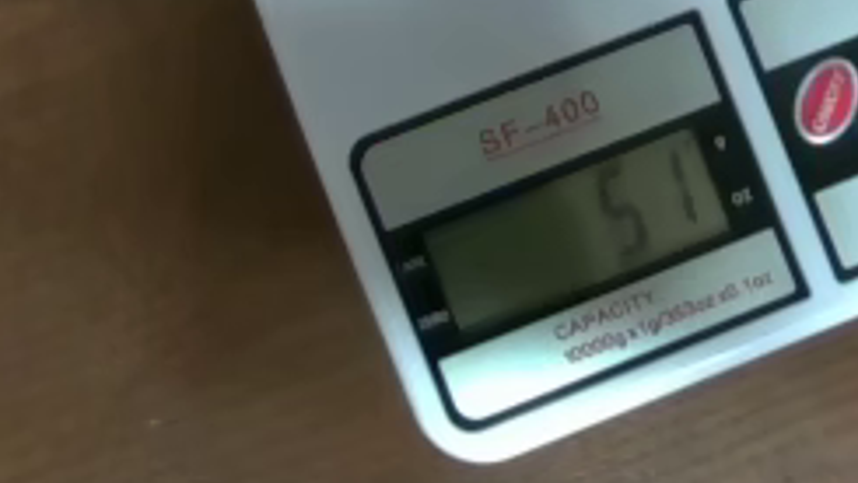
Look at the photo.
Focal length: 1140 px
<question>Not the length, the width: how wide is the display near <625, 211> (millimeters)? Answer in JSON.</question>
<answer>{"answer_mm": 21}</answer>
<question>So how far away from us is the scale near <719, 50> in this picture (millimeters)? Answer in JSON.</question>
<answer>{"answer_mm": 207}</answer>
<question>I'd like the real length of the display near <625, 211>, please. I need it in millimeters. Answer in JSON.</question>
<answer>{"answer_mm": 51}</answer>
